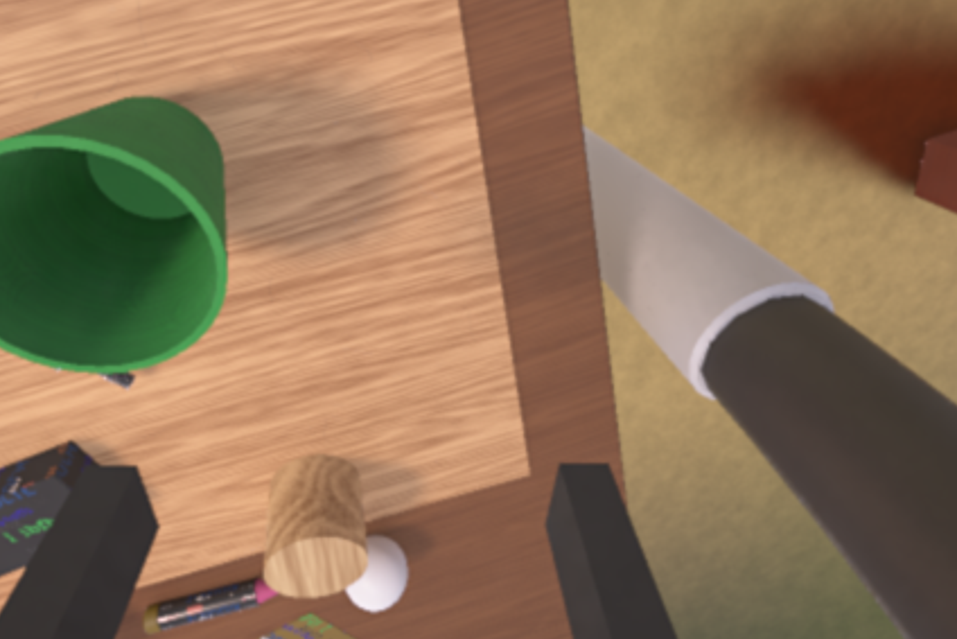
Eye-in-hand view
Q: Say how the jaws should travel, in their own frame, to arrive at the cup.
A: 0.109 meters to the left, then 0.004 meters up, then 0.106 meters forward
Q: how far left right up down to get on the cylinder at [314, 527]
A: 0.037 meters to the left, then 0.171 meters down
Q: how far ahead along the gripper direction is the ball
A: ~0.119 meters
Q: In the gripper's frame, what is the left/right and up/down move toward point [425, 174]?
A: 0.022 meters to the right, then 0.008 meters up
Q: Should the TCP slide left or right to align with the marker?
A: left
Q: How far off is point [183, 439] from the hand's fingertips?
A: ~0.228 meters
